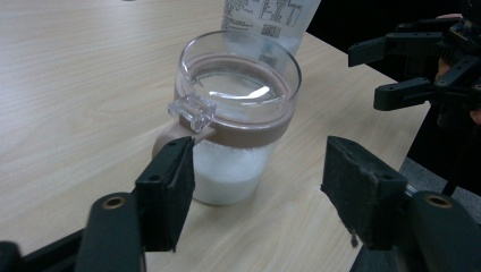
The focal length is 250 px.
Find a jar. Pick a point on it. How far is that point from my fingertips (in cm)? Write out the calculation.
Where the fingertips would meet: at (261, 152), depth ~ 11.4 cm
Jar: at (236, 113), depth ~ 13.7 cm
Forward = object depth - fingertip depth = 13.7 - 11.4 = 2.3 cm
Right of the fingertips ~ -1.2 cm
Down from the fingertips ~ -2.0 cm
Total distance = sqrt(forward**2 + right**2 + down**2) = sqrt(2.3**2 + (-1.2)**2 + (-2.0)**2) = 3.3 cm
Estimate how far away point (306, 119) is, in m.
0.305
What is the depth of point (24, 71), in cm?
25.5
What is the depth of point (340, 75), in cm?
40.5
